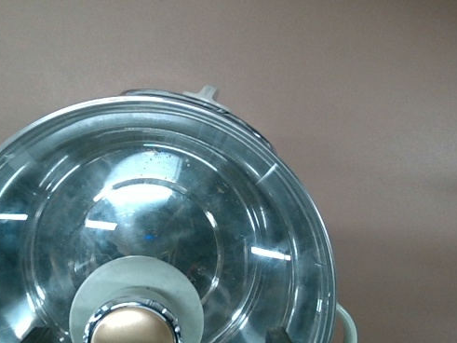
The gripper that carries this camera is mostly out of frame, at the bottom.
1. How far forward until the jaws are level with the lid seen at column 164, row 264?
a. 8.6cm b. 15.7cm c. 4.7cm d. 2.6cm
d
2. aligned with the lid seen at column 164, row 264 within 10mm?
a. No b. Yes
a
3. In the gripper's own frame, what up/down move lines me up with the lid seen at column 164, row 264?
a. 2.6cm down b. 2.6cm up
b
